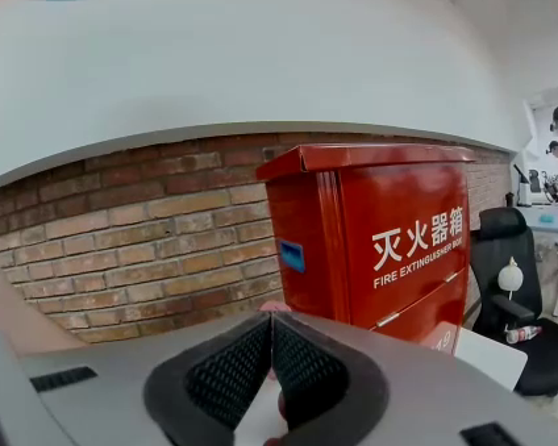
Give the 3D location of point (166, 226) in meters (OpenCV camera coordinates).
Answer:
(-0.317, 0.014, 0.517)

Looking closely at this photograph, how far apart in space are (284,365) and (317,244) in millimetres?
129

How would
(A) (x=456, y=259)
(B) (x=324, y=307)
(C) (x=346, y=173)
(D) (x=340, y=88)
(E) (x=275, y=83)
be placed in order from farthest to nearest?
(D) (x=340, y=88) > (E) (x=275, y=83) > (A) (x=456, y=259) > (B) (x=324, y=307) > (C) (x=346, y=173)

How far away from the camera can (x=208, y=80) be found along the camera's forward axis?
38.8 cm

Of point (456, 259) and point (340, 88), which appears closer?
point (456, 259)

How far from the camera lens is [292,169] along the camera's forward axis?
184 millimetres

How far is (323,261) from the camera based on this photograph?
20.1 centimetres

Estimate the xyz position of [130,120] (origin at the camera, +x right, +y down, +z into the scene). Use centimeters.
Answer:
(-32.7, -22.3, 34.3)

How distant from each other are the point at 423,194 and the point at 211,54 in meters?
0.540

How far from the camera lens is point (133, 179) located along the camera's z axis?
1.557 ft

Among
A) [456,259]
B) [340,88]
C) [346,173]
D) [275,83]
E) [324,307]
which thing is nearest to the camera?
[346,173]

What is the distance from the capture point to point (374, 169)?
7.79 inches

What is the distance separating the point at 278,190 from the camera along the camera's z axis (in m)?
0.281

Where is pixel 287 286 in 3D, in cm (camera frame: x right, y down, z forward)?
(1.4, 10.4, 32.0)

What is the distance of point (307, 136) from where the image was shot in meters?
0.635

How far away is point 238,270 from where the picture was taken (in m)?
0.593

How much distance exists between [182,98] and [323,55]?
433 millimetres

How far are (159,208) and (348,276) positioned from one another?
0.518m

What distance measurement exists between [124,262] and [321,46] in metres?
0.876

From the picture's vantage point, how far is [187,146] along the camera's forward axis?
51.6 centimetres

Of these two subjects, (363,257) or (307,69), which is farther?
(307,69)

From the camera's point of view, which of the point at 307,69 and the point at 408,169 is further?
the point at 307,69

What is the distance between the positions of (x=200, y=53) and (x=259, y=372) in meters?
0.594
